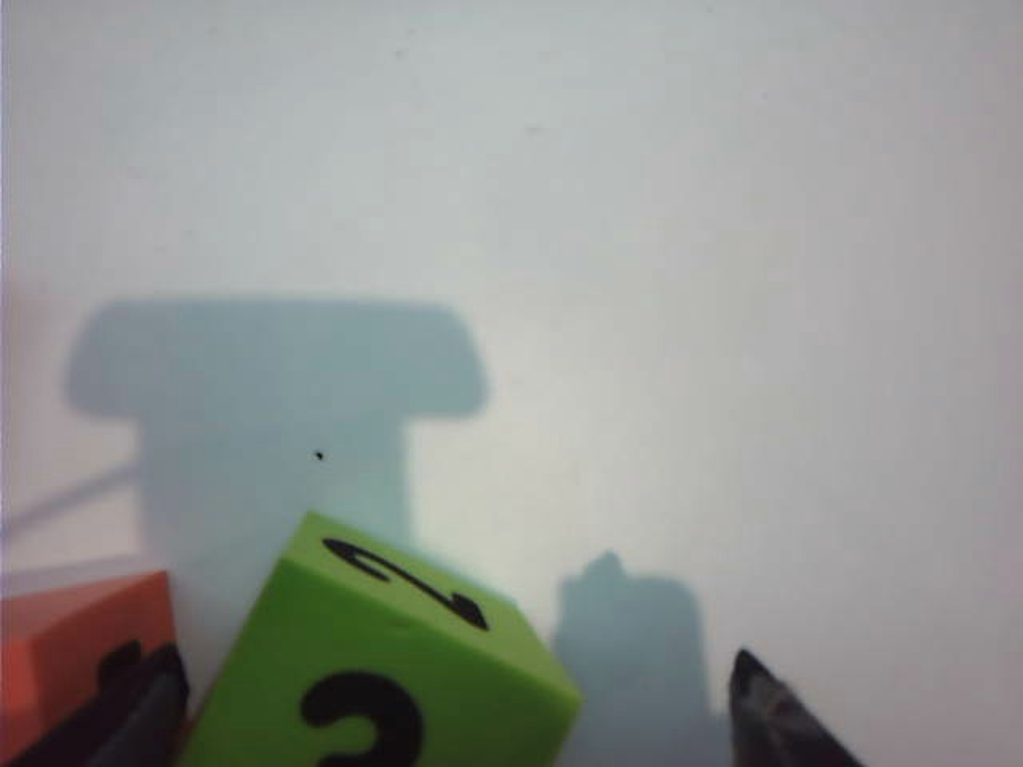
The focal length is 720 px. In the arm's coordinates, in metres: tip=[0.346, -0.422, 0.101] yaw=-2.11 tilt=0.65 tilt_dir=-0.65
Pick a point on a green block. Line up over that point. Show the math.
Green block: pixel (384, 671)
Spot straight below the gripper: (454, 665)
Offset right in the picture ~ -0.009 m
Offset up in the picture ~ -0.001 m
Picture right, in the arm's axes = (cos(yaw), sin(yaw)) = (cos(-2.11), sin(-2.11)) = (-0.513, -0.858)
Picture up, in the arm's axes = (-sin(yaw), cos(yaw)) = (0.858, -0.513)
Move = offset right * picture right + offset up * picture up = -0.009 * (-0.513, -0.858) + (-0.001) * (0.858, -0.513) = (0.004, 0.008) m
Target = tip + move = (0.346, -0.422) + (0.004, 0.008) = (0.350, -0.414) m
Length of the move = sqrt(0.004**2 + 0.008**2) = 0.009 m
Already lined up (within 0.02 m)? 0.009 < 0.02, so yes
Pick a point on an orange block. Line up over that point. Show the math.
Orange block: pixel (80, 639)
Spot straight below the gripper: (454, 665)
Offset right in the picture ~ -0.056 m
Offset up in the picture ~ 0.000 m
Picture right, in the arm's axes = (cos(yaw), sin(yaw)) = (cos(-2.11), sin(-2.11)) = (-0.513, -0.858)
Picture up, in the arm's axes = (-sin(yaw), cos(yaw)) = (0.858, -0.513)
Move = offset right * picture right + offset up * picture up = -0.056 * (-0.513, -0.858) + 0.000 * (0.858, -0.513) = (0.029, 0.048) m
Target = tip + move = (0.346, -0.422) + (0.029, 0.048) = (0.375, -0.374) m
Length of the move = sqrt(0.029**2 + 0.048**2) = 0.056 m
Already lined up (within 0.02 m)? 0.056 >= 0.02, so no
